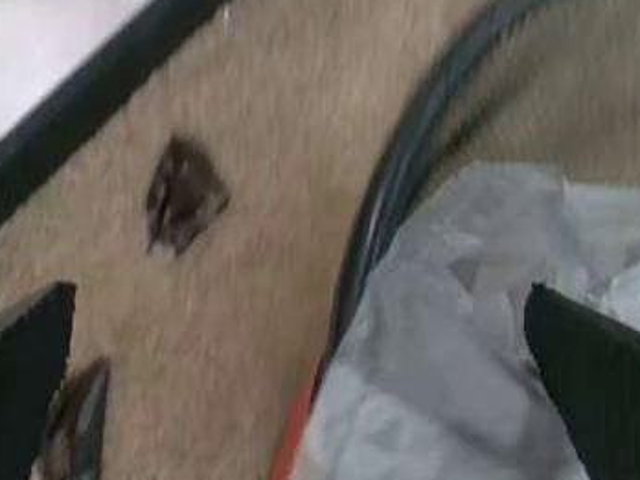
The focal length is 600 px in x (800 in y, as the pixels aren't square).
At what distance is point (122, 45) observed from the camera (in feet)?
1.21

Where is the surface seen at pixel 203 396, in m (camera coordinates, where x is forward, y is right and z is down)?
(0.363, -0.073, 0.073)

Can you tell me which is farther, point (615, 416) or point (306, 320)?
point (306, 320)

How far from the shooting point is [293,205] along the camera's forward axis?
413 mm

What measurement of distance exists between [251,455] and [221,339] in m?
0.06

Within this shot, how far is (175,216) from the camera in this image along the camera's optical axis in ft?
1.28

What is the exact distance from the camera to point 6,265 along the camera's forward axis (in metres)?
0.36

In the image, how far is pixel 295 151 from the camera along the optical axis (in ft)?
1.39

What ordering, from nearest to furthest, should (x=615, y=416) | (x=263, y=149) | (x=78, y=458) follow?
1. (x=615, y=416)
2. (x=78, y=458)
3. (x=263, y=149)

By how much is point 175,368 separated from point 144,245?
0.213 ft

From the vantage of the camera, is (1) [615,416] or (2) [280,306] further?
(2) [280,306]

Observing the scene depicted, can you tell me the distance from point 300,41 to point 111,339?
210 mm

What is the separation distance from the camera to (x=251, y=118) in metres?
0.42

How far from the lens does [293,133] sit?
0.43m

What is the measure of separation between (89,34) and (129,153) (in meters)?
0.07

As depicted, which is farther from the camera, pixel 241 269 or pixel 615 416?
pixel 241 269

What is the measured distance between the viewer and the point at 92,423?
0.34 m

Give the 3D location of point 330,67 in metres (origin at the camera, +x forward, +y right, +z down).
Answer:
(0.444, 0.006, -0.092)

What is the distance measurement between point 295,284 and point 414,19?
18.2 centimetres

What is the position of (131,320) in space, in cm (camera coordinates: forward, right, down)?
(36.5, -11.9, 3.8)

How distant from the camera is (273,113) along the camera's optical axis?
426 mm

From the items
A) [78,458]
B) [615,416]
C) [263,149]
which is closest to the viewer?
[615,416]

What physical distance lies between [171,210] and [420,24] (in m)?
0.21
